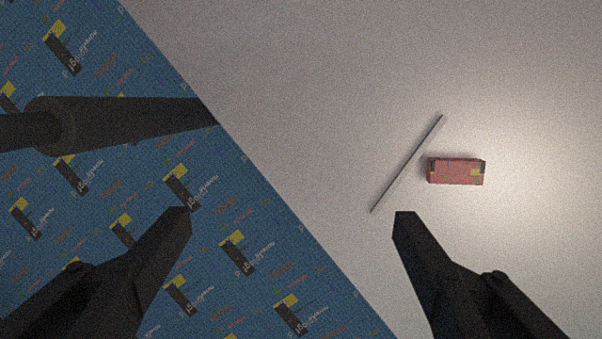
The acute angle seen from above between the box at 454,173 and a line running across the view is 0°.
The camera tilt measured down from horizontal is 75°.
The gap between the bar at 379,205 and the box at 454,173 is 0.01 meters.
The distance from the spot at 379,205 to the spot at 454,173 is 0.10 meters.
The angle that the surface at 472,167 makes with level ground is 1°.
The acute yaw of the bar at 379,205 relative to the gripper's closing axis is 59°.
